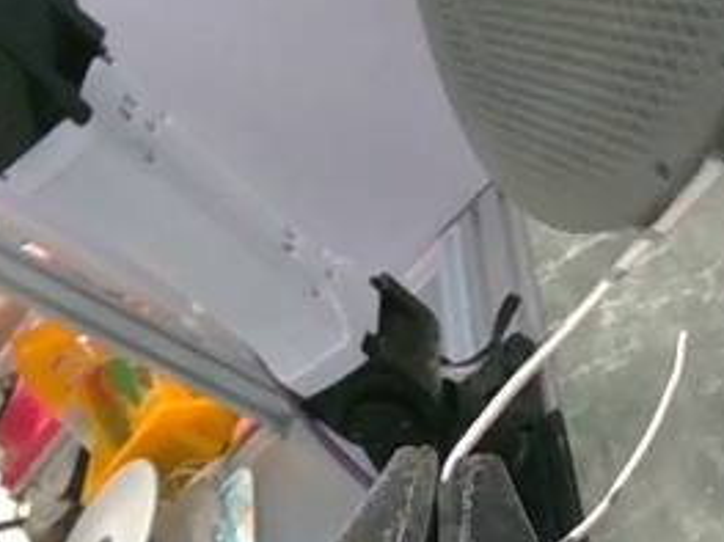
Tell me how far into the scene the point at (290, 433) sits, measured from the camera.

103.1 cm.

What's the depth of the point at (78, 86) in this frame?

56.2 cm.

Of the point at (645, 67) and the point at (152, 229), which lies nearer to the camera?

The point at (645, 67).

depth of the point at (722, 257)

66.0 cm.

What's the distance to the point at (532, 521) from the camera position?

66.5 cm.

